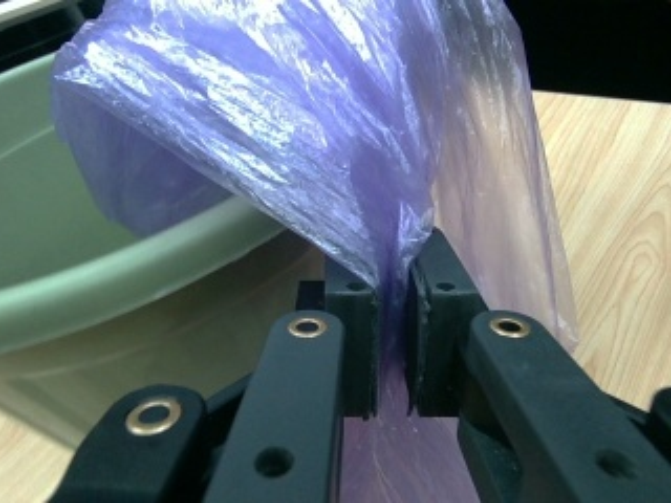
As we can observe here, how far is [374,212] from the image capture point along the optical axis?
0.310 ft

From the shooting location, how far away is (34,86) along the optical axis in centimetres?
23.5

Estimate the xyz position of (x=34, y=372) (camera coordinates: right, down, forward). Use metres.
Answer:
(-0.074, 0.030, 0.112)

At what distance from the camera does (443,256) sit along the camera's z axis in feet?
0.30

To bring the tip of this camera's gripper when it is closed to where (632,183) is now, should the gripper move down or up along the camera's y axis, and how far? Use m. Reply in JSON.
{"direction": "up", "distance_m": 0.064}

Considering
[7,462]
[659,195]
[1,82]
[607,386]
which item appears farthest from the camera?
[659,195]

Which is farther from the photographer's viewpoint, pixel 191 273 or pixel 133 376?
pixel 133 376

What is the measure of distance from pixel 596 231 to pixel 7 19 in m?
1.57

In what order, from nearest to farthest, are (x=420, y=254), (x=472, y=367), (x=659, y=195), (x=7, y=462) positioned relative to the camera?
(x=472, y=367) < (x=420, y=254) < (x=7, y=462) < (x=659, y=195)

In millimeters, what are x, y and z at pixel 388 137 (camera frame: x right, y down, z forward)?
(12, -25, 100)

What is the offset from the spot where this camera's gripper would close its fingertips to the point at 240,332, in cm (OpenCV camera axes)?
(-3.7, 1.4, 0.6)

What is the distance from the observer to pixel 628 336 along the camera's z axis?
272 millimetres

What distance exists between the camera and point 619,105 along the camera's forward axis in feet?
1.51

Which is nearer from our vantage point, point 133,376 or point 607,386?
point 133,376

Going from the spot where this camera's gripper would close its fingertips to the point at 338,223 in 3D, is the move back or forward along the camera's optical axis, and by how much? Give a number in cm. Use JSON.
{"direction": "back", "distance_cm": 2.2}

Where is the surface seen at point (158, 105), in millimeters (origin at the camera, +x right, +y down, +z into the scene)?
(-34, -28, 89)

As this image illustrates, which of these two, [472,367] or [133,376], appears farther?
[133,376]

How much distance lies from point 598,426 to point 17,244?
0.26m

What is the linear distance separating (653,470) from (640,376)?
25.5 cm

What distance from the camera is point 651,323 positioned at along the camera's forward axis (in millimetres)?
275

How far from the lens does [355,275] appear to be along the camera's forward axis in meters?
0.09

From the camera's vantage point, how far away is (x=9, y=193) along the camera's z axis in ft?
0.75

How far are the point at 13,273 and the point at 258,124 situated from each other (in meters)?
0.20

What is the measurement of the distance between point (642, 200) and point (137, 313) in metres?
0.39

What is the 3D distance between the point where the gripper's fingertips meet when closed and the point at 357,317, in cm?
3.3

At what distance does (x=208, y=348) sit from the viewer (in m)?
0.12

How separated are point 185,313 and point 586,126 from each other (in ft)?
1.52
